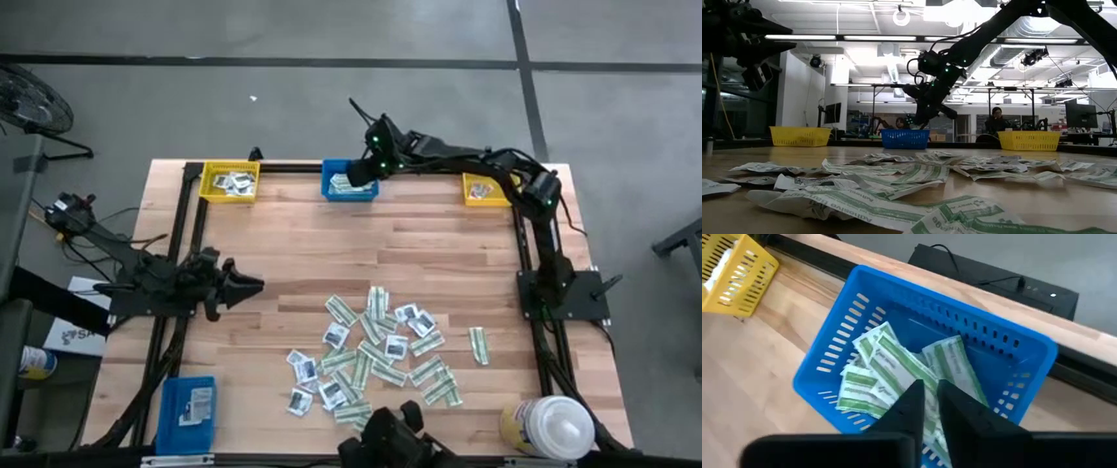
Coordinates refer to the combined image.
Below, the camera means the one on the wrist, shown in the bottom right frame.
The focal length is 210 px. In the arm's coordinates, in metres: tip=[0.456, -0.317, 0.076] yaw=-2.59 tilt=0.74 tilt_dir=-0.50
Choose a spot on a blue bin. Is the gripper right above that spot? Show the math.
Blue bin: pixel (919, 337)
Going straight down, the gripper lands at: (962, 395)
Offset right in the picture ≈ -0.036 m
Offset up in the picture ≈ 0.053 m
Picture right, in the arm's axes = (cos(yaw), sin(yaw)) = (cos(-2.59), sin(-2.59)) = (-0.852, -0.524)
Picture up, in the arm's axes = (-sin(yaw), cos(yaw)) = (0.524, -0.852)
Move = offset right × picture right + offset up × picture up = -0.036 × (-0.852, -0.524) + 0.053 × (0.524, -0.852) = (0.058, -0.026) m
Target = tip + move = (0.456, -0.317) + (0.058, -0.026) = (0.514, -0.343) m
Distance to move = √(0.058² + (-0.026)²) = 0.064 m
Lined up (within 0.02 m)? 0.064 ≥ 0.02, so no
